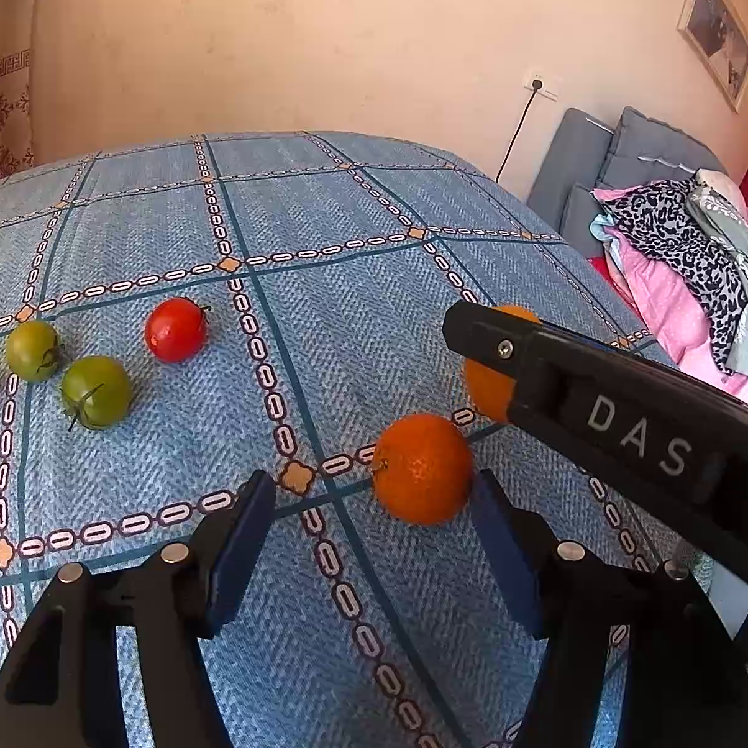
| the orange near x=424, y=463 width (real) (centimetres) | 3.4 |
| larger camera distance the red tomato near x=175, y=325 or the orange near x=424, y=463 | red tomato |
| straight-line distance the orange near x=424, y=463 to the red tomato near x=175, y=325 (centimetres) | 11.1 |
